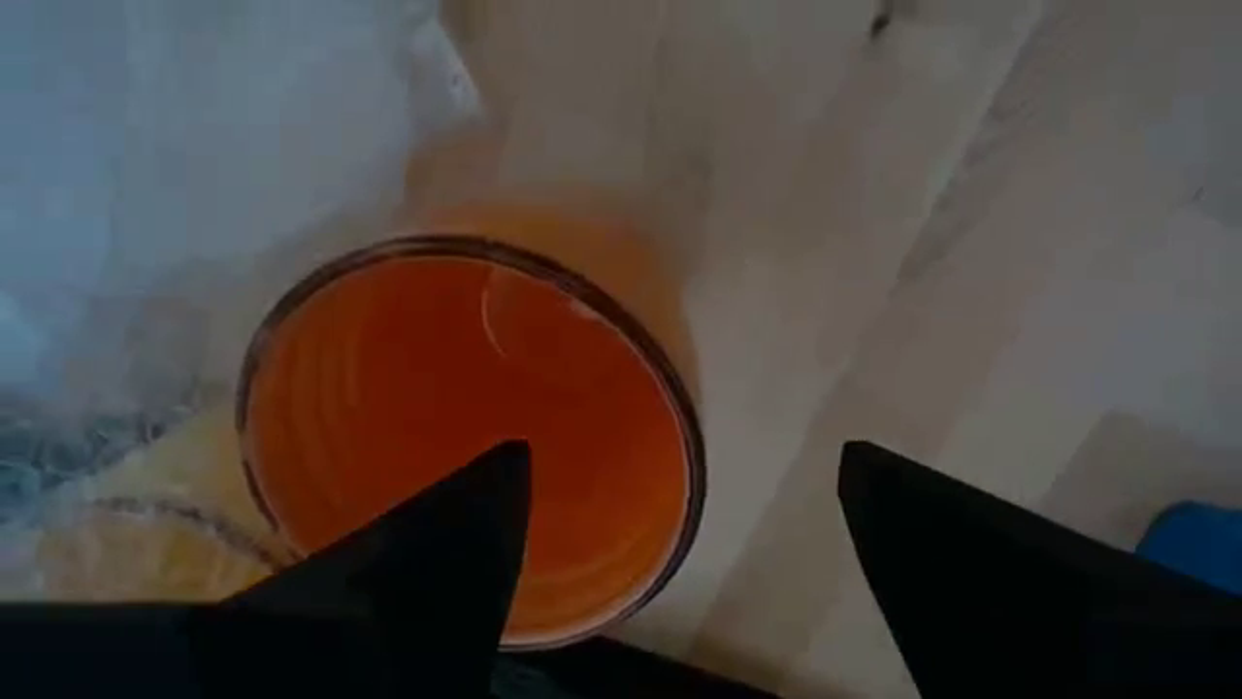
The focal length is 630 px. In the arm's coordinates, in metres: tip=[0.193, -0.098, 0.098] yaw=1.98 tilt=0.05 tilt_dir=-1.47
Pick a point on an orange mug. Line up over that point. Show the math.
Orange mug: pixel (451, 346)
Where the gripper would land: (672, 312)
Gap right in the image ≈ -0.068 m
Gap up in the image ≈ -0.006 m
Image right, in the arm's axes = (cos(yaw), sin(yaw)) = (cos(1.98), sin(1.98)) = (-0.398, 0.917)
Image up, in the arm's axes = (-sin(yaw), cos(yaw)) = (-0.917, -0.398)
Move = gap right · image right + gap up · image up = -0.068 · (-0.398, 0.917) + (-0.006) · (-0.917, -0.398) = (0.033, -0.060) m
New position = tip + move = (0.193, -0.098) + (0.033, -0.060) = (0.226, -0.158) m
Distance to move = √(0.033² + (-0.060)²) = 0.068 m
Lined up before moving (within 0.02 m)? 0.068 ≥ 0.02, so no
